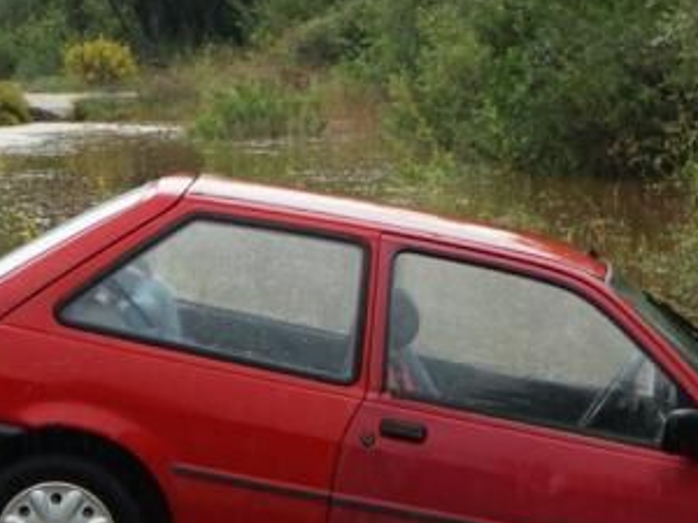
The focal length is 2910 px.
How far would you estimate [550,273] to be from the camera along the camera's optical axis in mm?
10064

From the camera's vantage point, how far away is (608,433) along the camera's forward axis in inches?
392

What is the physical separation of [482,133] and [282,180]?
207cm

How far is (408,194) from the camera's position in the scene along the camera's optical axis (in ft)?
91.3

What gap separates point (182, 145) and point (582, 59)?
9087mm

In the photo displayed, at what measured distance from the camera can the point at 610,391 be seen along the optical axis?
994 cm

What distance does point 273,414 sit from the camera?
9.75m

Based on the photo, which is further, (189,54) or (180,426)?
(189,54)

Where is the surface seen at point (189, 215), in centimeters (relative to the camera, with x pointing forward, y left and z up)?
(1003, 55, 16)

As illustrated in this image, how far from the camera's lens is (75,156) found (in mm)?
33140

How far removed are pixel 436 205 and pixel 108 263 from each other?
15850 mm

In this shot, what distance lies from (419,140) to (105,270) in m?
22.1

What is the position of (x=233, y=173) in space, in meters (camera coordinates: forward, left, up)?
(30.59, 1.20, 0.93)

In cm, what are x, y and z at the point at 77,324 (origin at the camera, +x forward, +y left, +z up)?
(991, 92, -21)

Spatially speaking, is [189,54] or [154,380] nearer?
[154,380]

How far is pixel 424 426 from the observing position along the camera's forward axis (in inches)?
386

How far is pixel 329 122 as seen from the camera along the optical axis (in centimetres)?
3979

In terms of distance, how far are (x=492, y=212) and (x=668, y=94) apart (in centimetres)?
374

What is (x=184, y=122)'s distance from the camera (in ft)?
138

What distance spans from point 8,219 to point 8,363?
14.0m
